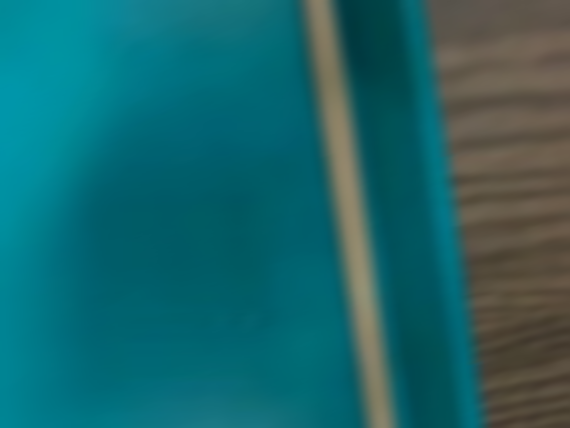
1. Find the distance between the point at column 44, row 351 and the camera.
About 17.8 cm.
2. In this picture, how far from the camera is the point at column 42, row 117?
About 16.7 cm.
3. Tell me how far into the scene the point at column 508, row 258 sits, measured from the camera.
About 19.1 cm.
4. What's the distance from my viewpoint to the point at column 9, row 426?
About 18.0 cm.
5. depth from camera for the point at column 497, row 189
About 18.7 cm.
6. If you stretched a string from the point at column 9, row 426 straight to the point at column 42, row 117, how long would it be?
About 8.6 cm.
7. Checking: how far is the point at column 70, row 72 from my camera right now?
About 16.6 cm.
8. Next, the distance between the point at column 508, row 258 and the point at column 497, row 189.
About 1.8 cm.
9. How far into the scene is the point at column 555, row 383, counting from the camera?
About 19.9 cm.
